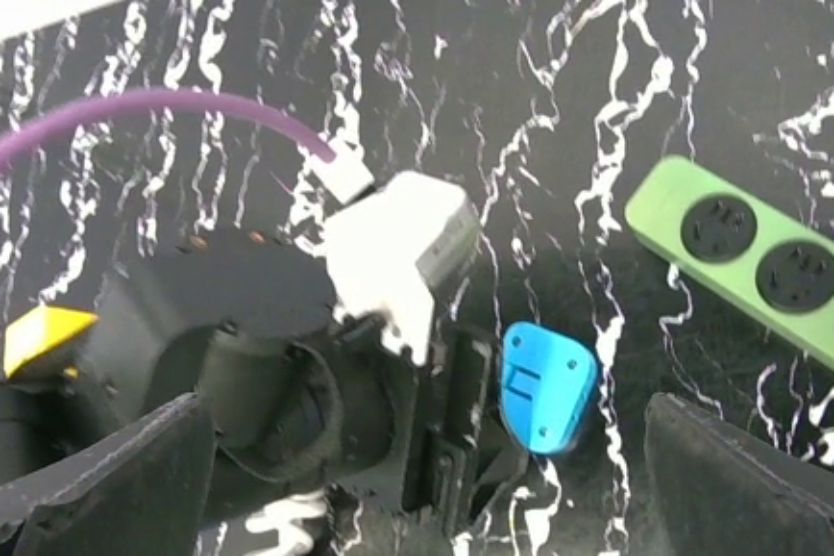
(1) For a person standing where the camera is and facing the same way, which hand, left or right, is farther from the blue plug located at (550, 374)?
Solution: left
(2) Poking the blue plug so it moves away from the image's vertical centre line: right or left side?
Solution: left
